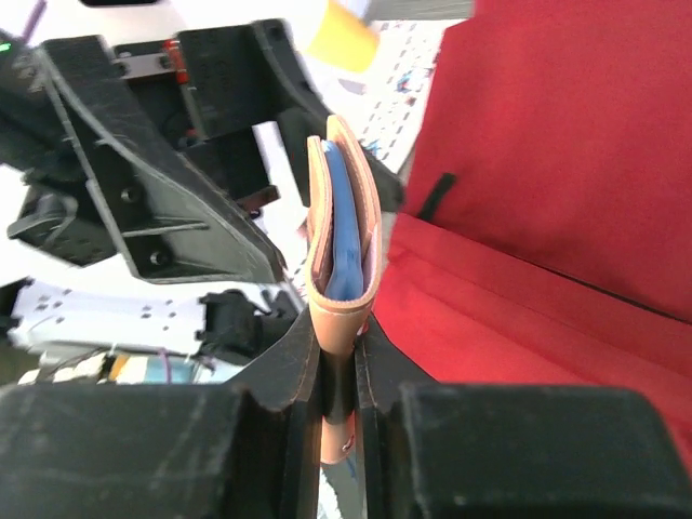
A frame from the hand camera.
how far is it point (558, 302) to the tan notebook at (347, 233)
=> around 0.155 metres
I need to know: is the tan notebook at (347, 233) nearer the camera than point (428, 103) is?
=> yes
Is point (436, 283) more in the foreground than point (558, 302)?
=> no
Need the closer of point (609, 76) and point (343, 77) to the camera.
=> point (609, 76)
Depth of point (601, 128) from the viewer?
=> around 0.217 metres
Distance between point (496, 380) and point (436, 283) please
=> around 0.073 metres
please estimate depth for point (496, 380)
=> around 0.269 metres
